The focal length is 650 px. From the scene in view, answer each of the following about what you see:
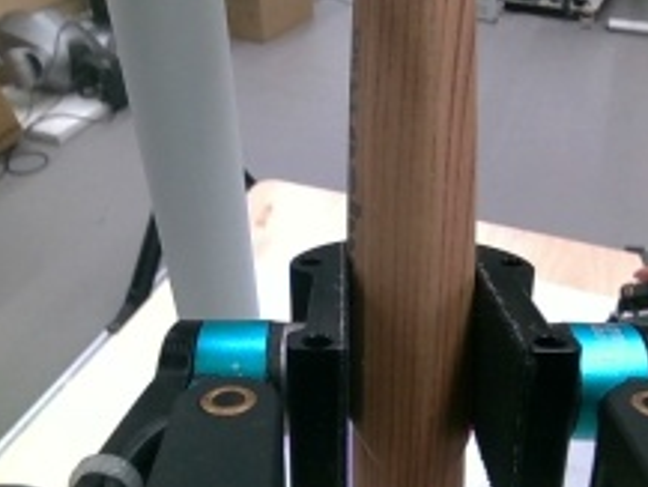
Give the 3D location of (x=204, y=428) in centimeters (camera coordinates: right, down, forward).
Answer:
(-1.2, 1.9, 6.6)

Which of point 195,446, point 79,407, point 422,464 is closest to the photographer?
point 195,446

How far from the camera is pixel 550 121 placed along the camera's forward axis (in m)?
2.13

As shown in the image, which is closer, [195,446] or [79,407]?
[195,446]

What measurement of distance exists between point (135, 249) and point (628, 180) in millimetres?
1379

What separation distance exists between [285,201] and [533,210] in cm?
116.0

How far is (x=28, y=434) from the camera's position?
504mm

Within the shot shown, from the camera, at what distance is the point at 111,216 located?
1784 millimetres

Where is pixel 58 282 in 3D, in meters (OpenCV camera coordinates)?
(-0.639, 0.095, 1.575)

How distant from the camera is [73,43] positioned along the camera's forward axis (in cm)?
227.7

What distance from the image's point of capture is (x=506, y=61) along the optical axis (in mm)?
2517

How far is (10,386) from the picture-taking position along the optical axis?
1326 millimetres

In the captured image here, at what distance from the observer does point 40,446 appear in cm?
49.2

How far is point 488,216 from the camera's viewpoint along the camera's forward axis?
172.2cm

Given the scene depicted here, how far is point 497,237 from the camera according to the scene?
68.4 cm

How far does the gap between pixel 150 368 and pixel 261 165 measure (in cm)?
149.1

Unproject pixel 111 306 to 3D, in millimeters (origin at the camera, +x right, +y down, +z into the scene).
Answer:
(-487, 146, 1504)

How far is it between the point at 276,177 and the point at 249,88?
628 mm

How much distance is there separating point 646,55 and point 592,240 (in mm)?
1316

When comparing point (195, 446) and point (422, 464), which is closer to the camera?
point (195, 446)

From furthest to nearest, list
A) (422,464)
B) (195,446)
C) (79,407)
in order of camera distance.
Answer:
1. (79,407)
2. (422,464)
3. (195,446)

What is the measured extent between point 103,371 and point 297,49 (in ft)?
7.64
